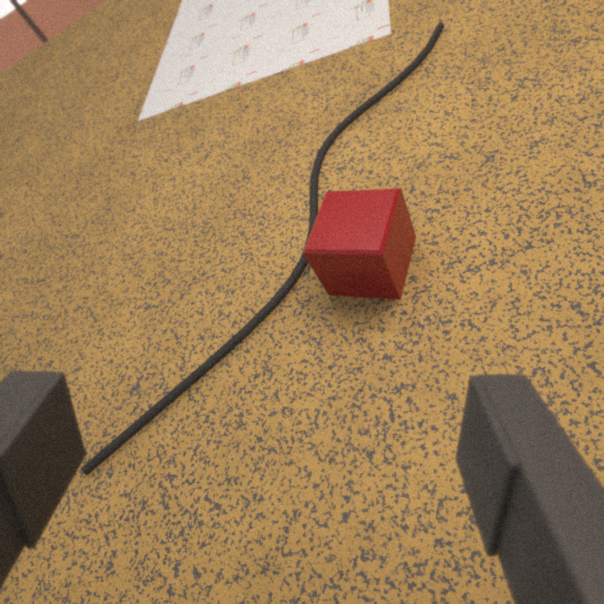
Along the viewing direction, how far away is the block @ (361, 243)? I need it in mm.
207 mm.
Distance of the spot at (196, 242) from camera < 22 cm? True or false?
false
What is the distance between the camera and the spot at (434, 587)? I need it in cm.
Around 16.4 cm.
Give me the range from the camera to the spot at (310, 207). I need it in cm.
Roughly 27.7 cm from the viewpoint.
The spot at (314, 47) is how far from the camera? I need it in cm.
It's roughly 37.6 cm from the lens.
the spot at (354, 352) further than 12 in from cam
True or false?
false
